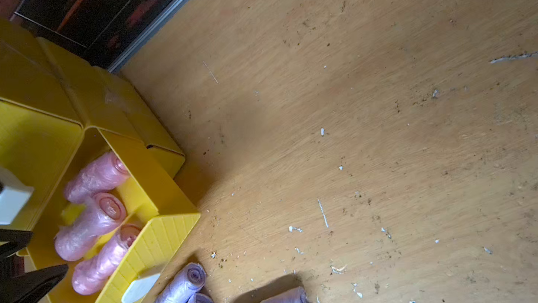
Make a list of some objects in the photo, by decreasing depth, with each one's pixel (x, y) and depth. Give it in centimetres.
pink plastic bag roll: [107, 172]; 29.4 cm
pink plastic bag roll: [103, 213]; 28.4 cm
pink plastic bag roll: [90, 276]; 28.1 cm

